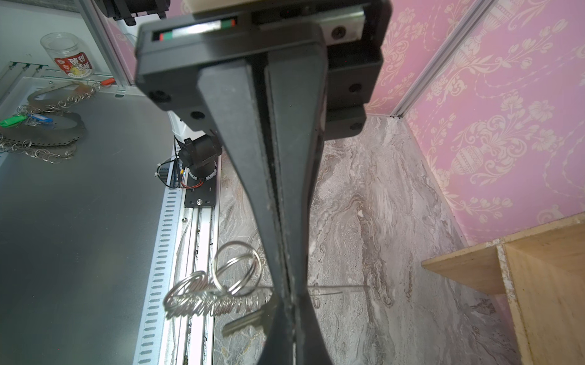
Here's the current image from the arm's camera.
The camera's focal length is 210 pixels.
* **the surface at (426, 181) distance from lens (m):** 0.730
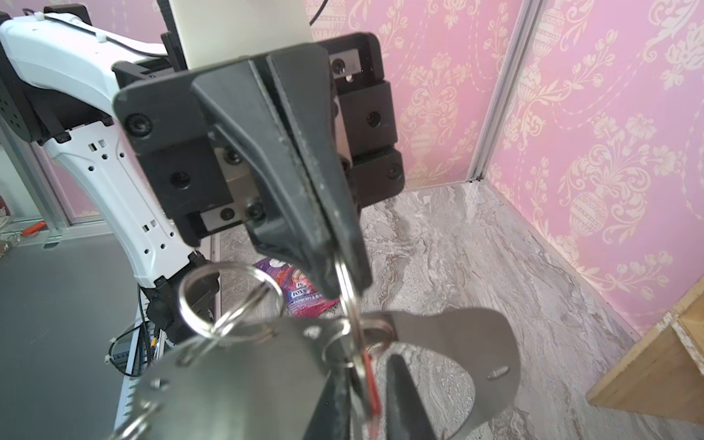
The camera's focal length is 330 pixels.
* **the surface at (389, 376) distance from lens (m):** 0.087
